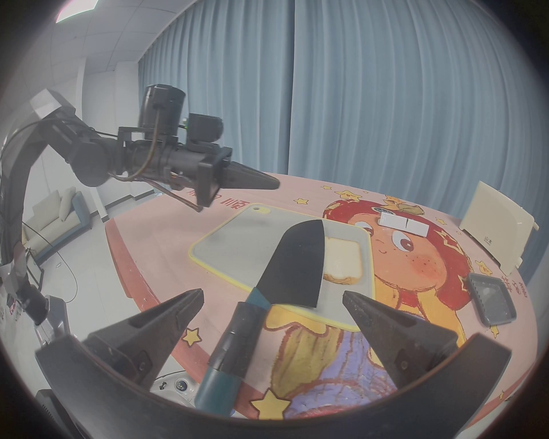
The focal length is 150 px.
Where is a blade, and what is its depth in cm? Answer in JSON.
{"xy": [290, 279], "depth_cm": 15.9}
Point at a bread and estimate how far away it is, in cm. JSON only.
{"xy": [342, 253], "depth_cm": 19.0}
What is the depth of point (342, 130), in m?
0.821
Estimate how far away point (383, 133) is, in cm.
69.1
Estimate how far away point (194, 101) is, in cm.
117.8
